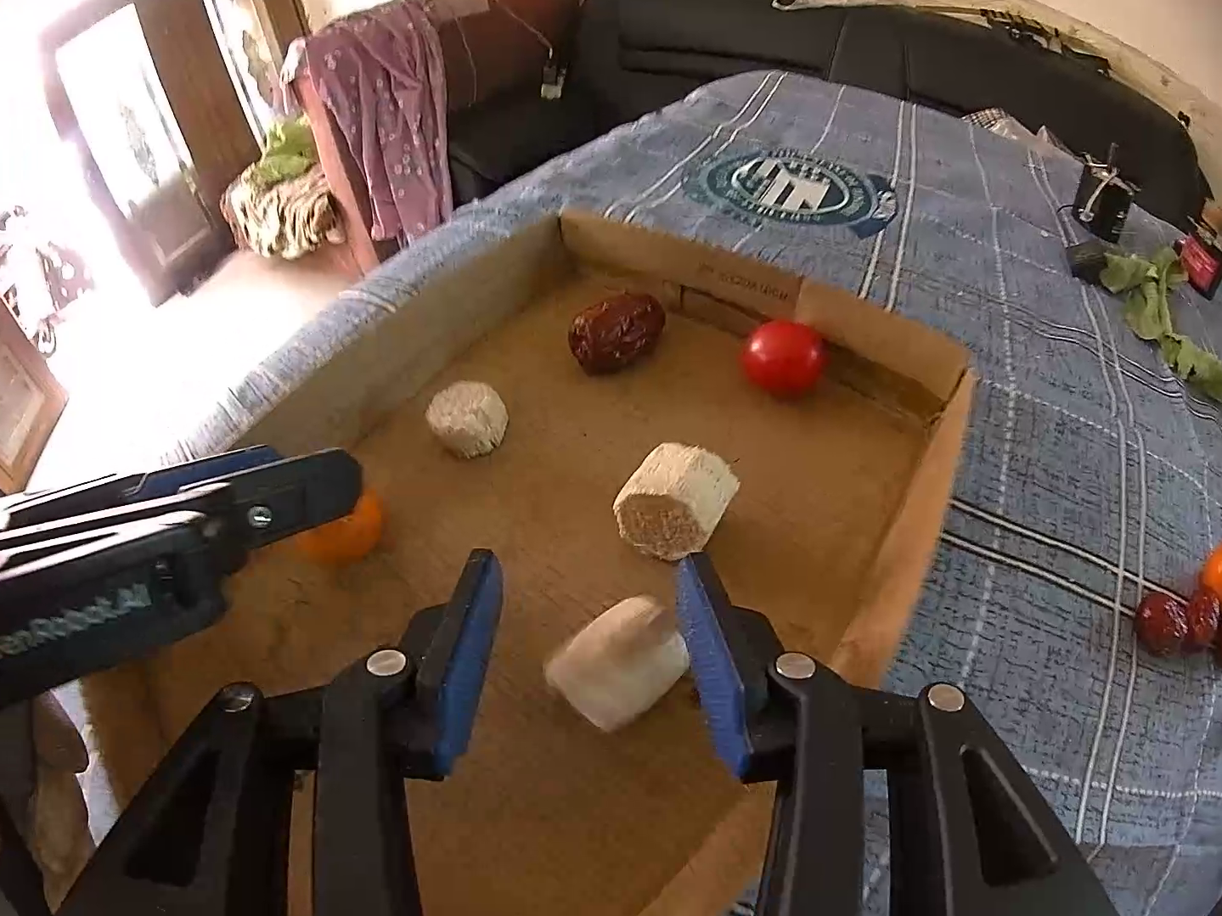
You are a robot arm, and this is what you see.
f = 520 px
Depth estimate for the date, please.
[A] 0.118 meters
[B] 0.205 meters
[C] 0.622 meters
[D] 0.357 meters
B

How wide is the date where the fingers would close on it?
[A] 0.049 meters
[B] 0.029 meters
B

Range to the tomato?
[A] 0.182 meters
[B] 0.684 meters
[C] 0.352 meters
A

